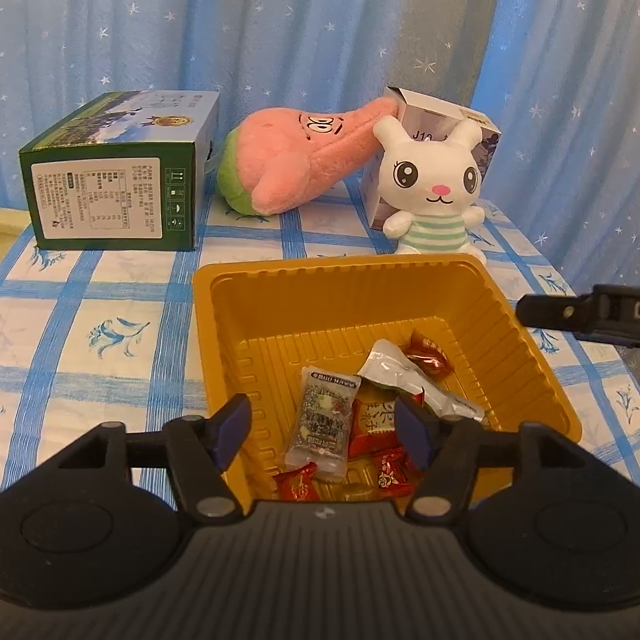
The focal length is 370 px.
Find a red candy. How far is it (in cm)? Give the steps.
Position in the image: (427, 355)
Edges: (409, 339), (449, 375)
Size in the image = √((449 - 409)² + (375 - 339)²) = 54 px
Physical size ≈ 4.9 cm
Distance = focal length × physical size / size in the image = 370 × 4.9 / 54 = 33.6 cm
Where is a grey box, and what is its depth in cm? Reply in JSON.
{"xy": [438, 114], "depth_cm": 37.8}
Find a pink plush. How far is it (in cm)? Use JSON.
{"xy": [295, 158], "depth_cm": 39.3}
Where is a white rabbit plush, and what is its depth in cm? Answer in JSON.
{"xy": [432, 187], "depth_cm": 36.5}
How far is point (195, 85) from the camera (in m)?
0.577
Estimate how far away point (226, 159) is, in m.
0.412
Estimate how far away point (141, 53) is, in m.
0.492
